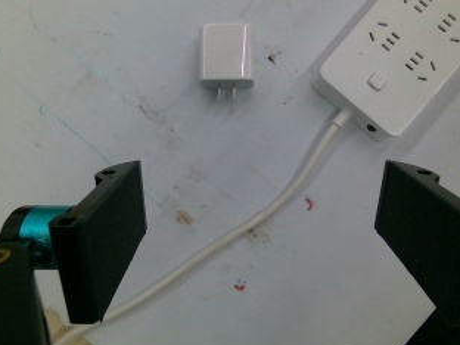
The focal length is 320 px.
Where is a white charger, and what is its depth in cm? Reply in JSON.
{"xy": [224, 37], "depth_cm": 26.6}
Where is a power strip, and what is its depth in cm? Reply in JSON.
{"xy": [413, 39], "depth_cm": 26.0}
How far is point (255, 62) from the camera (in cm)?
29.2
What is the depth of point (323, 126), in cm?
28.8
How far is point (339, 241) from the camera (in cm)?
28.5
